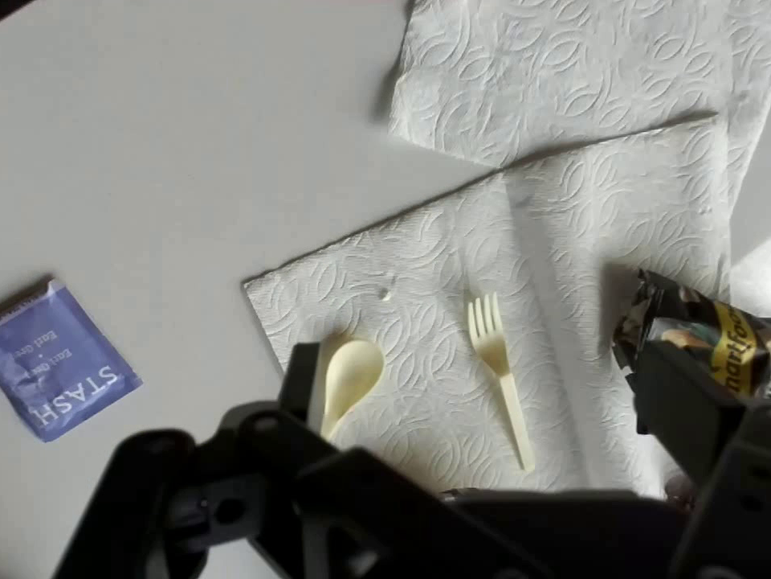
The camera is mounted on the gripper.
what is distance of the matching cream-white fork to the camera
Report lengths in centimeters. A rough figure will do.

Roughly 40cm from the viewpoint.

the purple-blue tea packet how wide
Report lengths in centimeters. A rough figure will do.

Maybe 6cm.

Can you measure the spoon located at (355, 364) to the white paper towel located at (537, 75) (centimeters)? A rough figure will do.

About 22cm.

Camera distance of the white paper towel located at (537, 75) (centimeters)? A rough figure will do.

Around 37cm.

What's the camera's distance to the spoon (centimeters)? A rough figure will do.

Close to 38cm.

